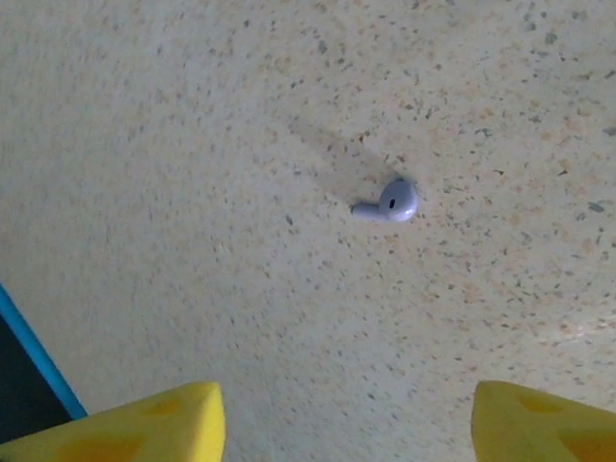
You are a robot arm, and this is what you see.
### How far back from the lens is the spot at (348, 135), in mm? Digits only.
207

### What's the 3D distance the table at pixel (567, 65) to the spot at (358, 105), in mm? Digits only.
78

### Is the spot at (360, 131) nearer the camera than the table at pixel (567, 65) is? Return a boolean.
False

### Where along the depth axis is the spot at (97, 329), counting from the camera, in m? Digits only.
0.428

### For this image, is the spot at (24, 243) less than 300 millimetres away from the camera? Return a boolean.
False

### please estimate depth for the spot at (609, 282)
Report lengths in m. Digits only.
0.170

